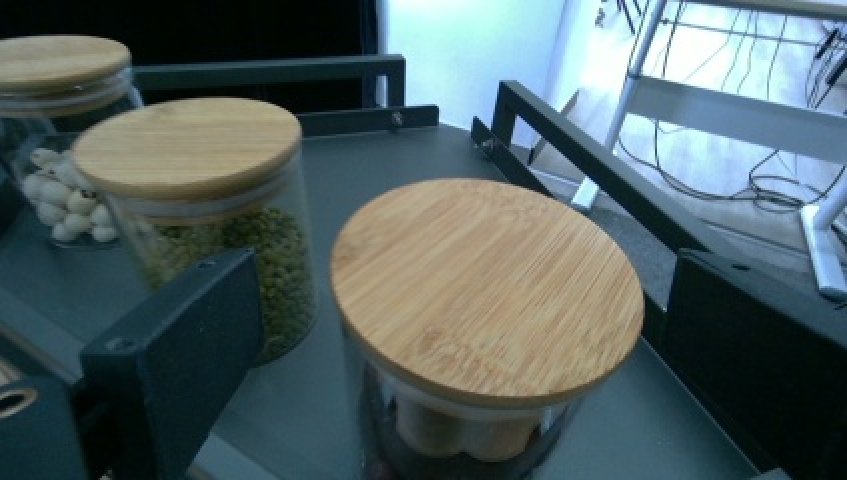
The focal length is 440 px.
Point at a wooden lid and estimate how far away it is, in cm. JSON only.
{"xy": [486, 287], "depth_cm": 8.8}
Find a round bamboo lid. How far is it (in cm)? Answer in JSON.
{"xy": [50, 63], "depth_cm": 18.4}
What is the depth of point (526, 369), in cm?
7.4
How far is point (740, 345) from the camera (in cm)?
7.5
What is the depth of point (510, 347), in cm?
7.7
